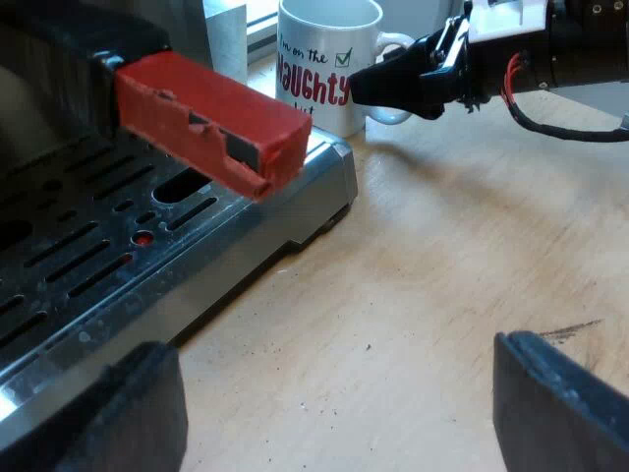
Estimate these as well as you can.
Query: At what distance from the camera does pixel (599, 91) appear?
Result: About 584 millimeters.
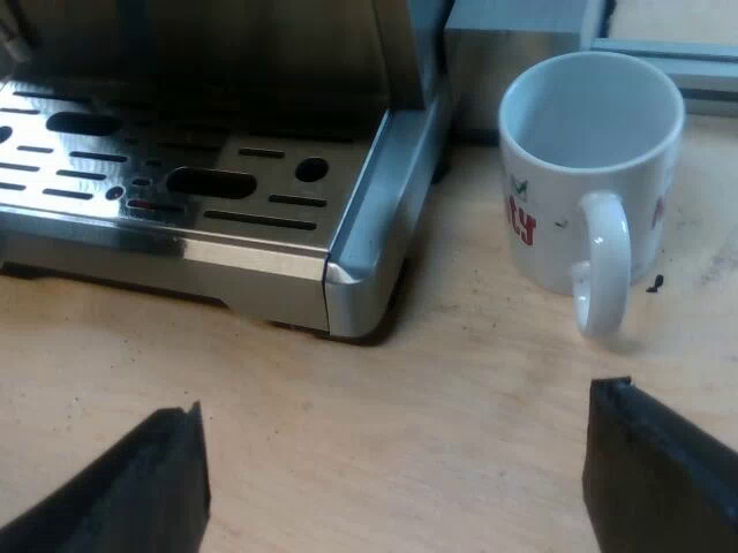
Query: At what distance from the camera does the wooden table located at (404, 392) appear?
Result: About 365 millimeters.
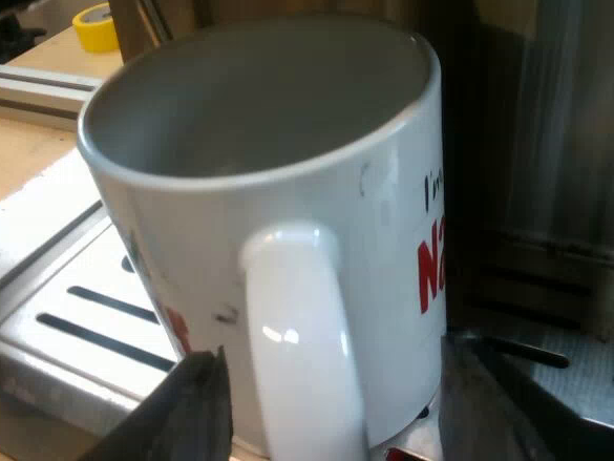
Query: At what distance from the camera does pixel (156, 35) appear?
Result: About 254 millimeters.
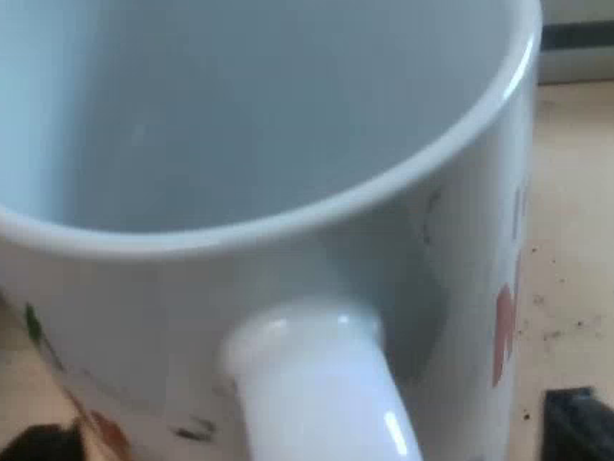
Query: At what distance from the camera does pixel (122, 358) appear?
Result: About 107 millimeters.
